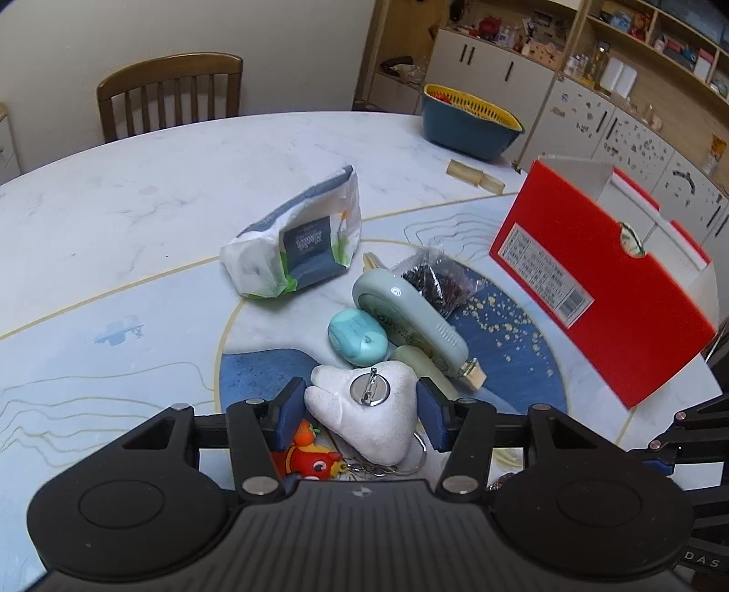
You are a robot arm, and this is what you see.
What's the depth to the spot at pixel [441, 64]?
Roughly 203.9 cm from the viewpoint.
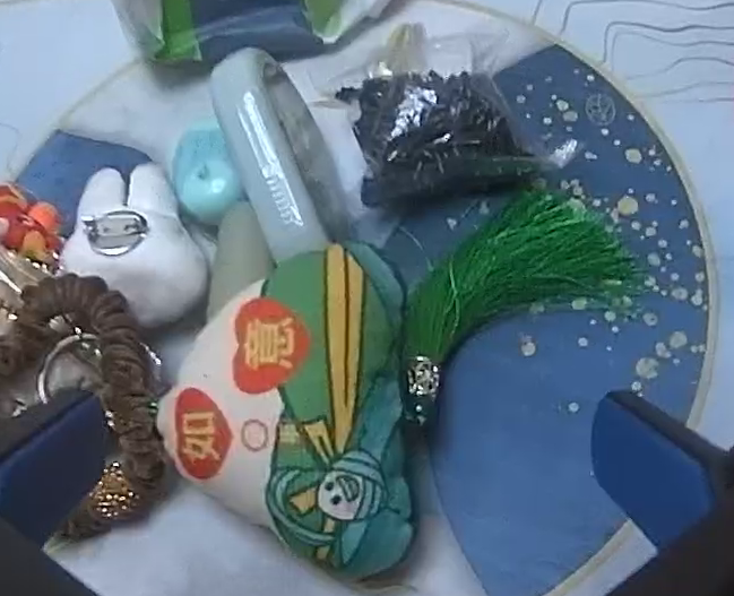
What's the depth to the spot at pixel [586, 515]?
Roughly 21.5 cm from the viewpoint.
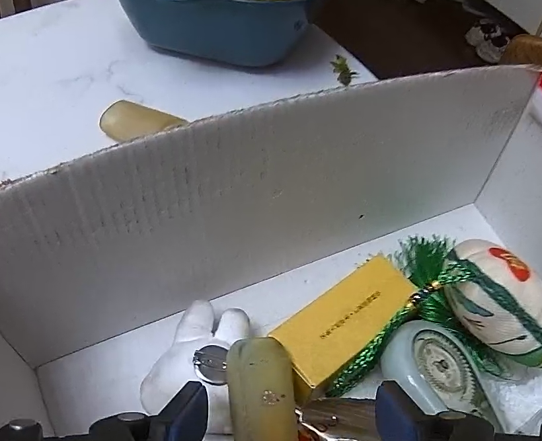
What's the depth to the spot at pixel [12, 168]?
Roughly 29.8 cm from the viewpoint.
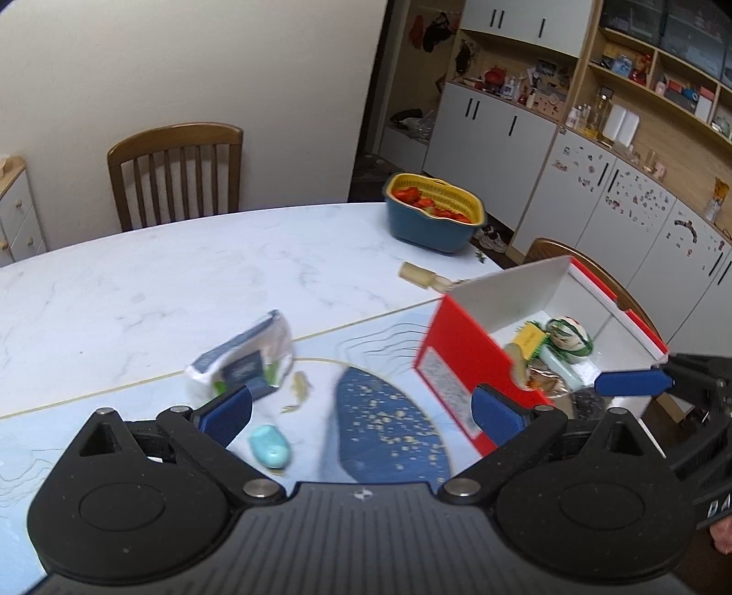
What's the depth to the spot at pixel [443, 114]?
Roughly 230.9 cm from the viewpoint.
